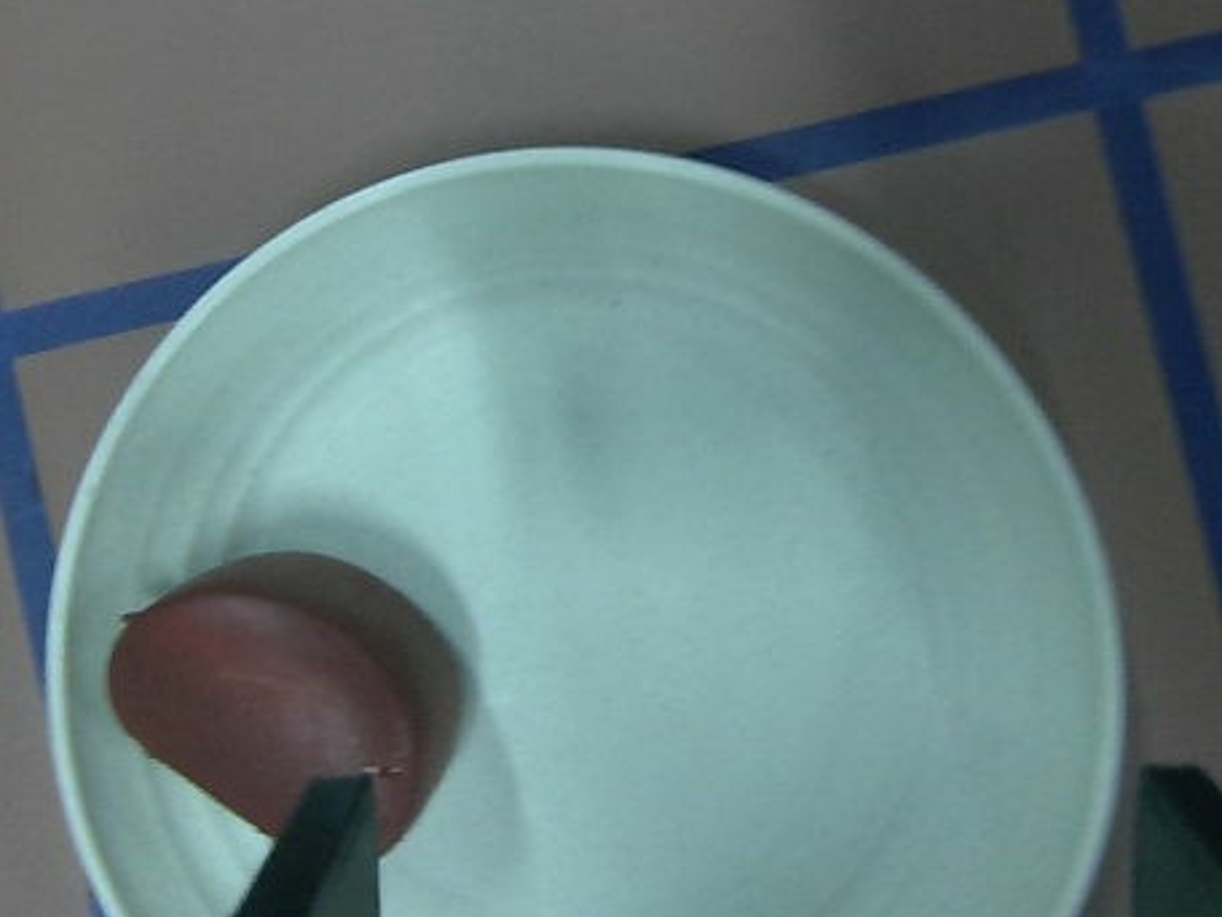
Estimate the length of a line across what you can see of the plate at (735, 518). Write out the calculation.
Physical size: about 19.4 cm
Opposite edges: (60, 571), (1105, 571)
Size in pixels = 1105 - 60 = 1045 px
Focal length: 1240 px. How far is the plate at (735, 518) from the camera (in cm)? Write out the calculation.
Depth = focal length * physical size / size in pixels = 1240 * 19.4 / 1045 = 23.0 cm
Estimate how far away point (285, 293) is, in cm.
23.8
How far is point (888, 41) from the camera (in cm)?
25.2
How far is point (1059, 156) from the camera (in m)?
0.25
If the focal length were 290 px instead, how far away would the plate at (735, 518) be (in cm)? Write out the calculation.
Depth = focal length * physical size / size in pixels = 290 * 19.4 / 1045 = 5.4 cm
